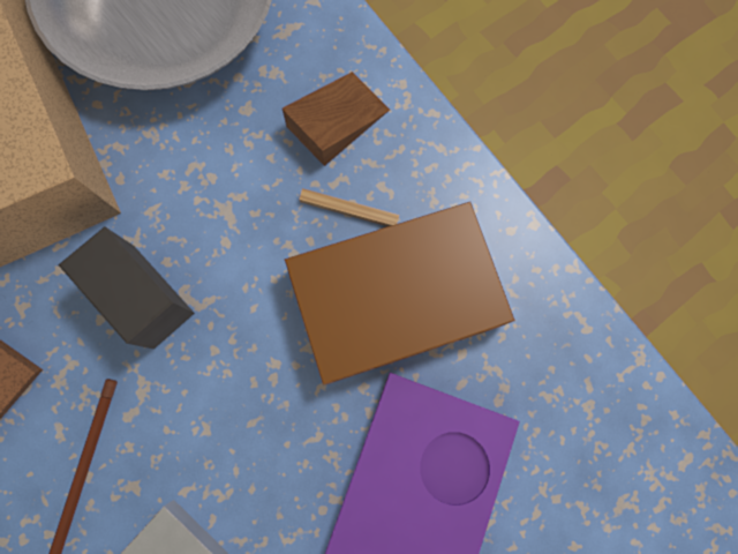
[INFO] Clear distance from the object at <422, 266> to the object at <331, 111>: 7 cm
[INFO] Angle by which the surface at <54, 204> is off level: 90°
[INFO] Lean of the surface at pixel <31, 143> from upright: 90°
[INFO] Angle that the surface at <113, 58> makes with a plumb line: 58°
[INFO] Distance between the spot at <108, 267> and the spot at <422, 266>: 19 cm
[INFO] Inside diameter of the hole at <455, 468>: 5 cm
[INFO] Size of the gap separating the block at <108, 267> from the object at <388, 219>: 11 cm
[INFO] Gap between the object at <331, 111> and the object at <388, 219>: 2 cm
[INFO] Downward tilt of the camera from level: 79°
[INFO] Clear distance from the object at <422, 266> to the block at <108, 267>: 7 cm
